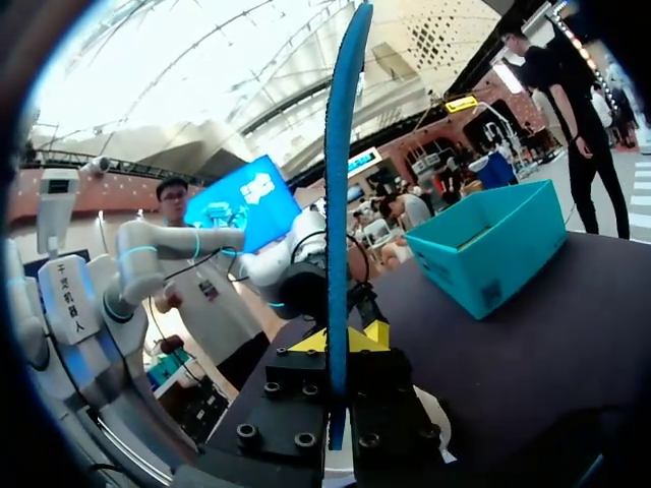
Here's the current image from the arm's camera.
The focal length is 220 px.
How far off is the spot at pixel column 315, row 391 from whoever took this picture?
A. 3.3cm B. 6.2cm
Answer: B
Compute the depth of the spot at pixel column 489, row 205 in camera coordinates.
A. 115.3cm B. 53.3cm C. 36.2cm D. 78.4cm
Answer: B
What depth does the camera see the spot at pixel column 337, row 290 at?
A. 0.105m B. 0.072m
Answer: B
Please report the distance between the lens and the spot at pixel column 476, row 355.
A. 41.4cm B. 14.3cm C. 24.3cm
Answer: C
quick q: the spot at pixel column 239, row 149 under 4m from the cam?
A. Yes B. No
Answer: B
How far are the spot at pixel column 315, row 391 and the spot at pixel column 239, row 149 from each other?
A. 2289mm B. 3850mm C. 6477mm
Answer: C
